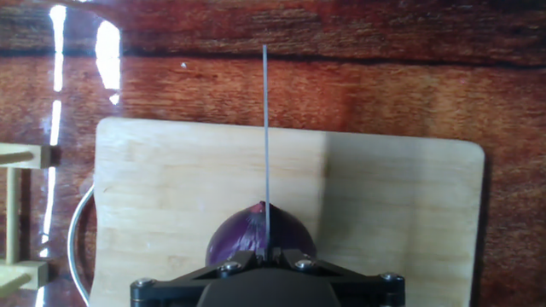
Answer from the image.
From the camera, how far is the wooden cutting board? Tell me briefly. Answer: Estimated at 13.1 inches.
